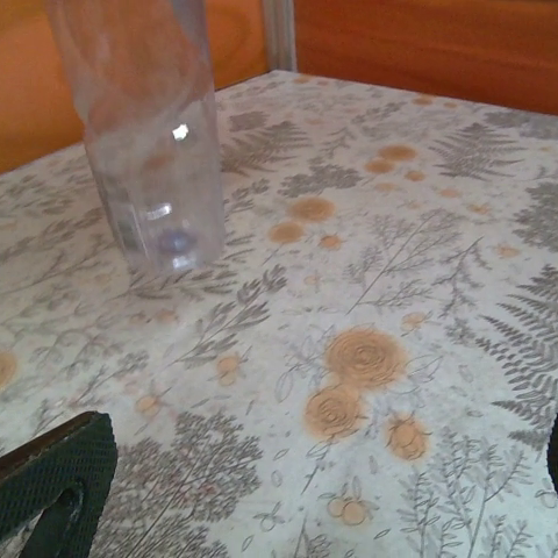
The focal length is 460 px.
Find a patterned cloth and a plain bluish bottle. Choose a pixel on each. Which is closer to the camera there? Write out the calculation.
Patterned cloth: at (446, 272), depth ≈ 32.2 cm
Plain bluish bottle: at (173, 180), depth ≈ 20.9 cm
Compare the depths: 20.9 < 32.2
Closer: plain bluish bottle
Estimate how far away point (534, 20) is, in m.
0.558
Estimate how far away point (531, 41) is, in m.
0.570
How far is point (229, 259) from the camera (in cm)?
33.9
